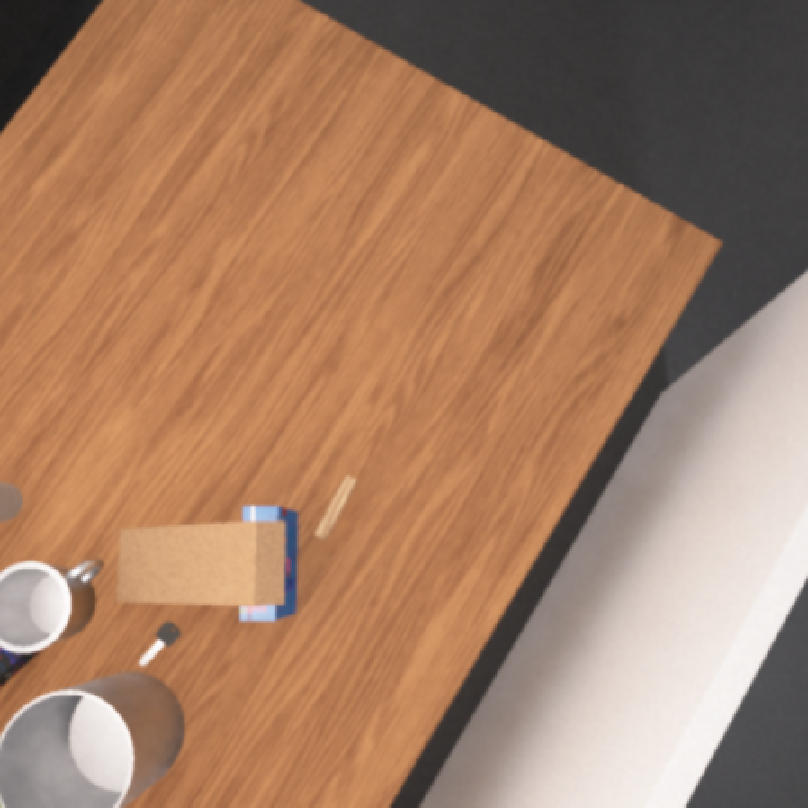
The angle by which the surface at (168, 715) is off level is 89°.
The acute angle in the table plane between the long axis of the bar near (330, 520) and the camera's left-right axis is 62°.
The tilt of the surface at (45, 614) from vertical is 90°.
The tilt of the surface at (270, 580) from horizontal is 49°.
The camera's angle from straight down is 10°.
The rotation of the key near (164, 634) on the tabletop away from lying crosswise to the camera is 48°.
